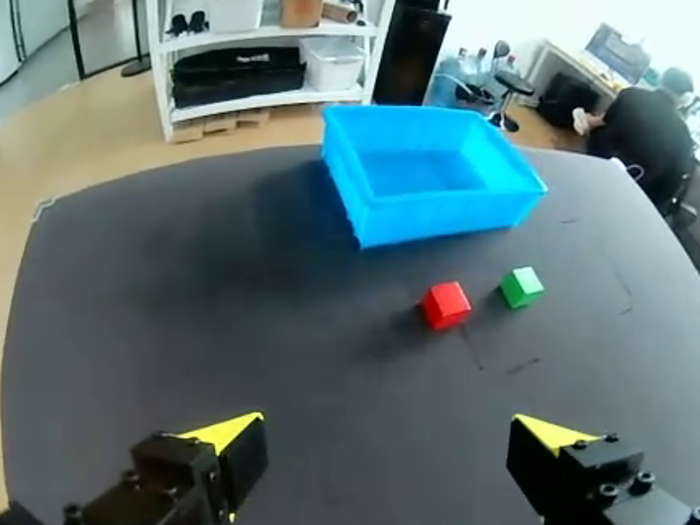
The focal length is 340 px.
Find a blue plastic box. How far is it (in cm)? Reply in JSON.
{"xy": [419, 172], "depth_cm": 41.4}
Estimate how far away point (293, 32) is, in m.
1.144
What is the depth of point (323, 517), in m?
0.205
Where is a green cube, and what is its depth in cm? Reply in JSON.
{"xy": [522, 288], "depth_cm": 31.9}
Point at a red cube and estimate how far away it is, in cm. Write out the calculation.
Location: (447, 305)
Opposite edges: (426, 314), (464, 295)
Size in the image = √((464 − 426)² + (314 − 295)²) = 42 px
True size ≈ 3.8 cm
Depth = focal length × true size ÷ size in the image = 340 × 3.8 ÷ 42 = 30.8 cm
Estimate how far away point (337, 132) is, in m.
0.318
